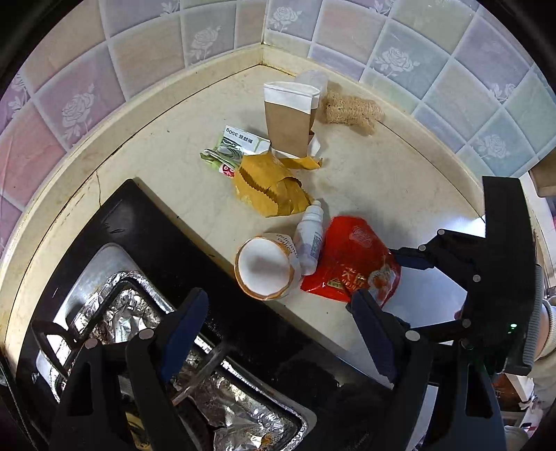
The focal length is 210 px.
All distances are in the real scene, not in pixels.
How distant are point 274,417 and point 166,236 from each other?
0.185 m

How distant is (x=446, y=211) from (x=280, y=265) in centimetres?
27.6

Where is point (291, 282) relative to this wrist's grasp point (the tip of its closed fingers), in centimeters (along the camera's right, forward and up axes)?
(1.1, 1.9, 0.0)

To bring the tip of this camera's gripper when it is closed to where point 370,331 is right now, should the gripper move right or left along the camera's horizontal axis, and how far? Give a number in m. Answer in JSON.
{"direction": "right", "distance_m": 0.045}

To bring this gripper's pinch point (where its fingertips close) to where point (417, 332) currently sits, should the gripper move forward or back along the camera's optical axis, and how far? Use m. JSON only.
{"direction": "back", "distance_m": 0.061}

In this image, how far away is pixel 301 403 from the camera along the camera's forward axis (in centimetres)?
13.9

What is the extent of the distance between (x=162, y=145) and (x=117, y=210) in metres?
0.097

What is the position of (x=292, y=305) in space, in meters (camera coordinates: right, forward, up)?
(0.014, 0.177, -0.061)

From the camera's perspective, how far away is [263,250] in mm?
155

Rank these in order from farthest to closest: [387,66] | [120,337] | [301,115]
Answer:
[387,66] > [301,115] > [120,337]

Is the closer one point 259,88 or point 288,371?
point 288,371

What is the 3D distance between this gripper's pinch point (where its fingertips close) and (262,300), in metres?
0.050

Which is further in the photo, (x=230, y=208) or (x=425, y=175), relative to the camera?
(x=425, y=175)

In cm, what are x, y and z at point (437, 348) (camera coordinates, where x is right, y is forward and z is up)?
(6.8, 6.1, -4.8)

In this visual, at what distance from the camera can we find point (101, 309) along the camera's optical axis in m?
0.133

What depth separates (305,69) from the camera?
0.936 feet

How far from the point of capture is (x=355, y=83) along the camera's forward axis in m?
0.262

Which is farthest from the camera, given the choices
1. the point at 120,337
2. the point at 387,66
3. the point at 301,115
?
the point at 387,66

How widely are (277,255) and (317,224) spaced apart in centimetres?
5.4

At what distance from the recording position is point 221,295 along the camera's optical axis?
0.547 feet

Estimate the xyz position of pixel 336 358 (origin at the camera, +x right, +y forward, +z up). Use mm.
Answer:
(52, 159, -109)

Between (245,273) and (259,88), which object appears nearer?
(245,273)

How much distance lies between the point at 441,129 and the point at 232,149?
314 millimetres

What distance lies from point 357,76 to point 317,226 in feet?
0.895

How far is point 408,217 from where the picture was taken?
228 mm

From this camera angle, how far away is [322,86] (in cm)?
22.5

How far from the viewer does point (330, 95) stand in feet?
0.762
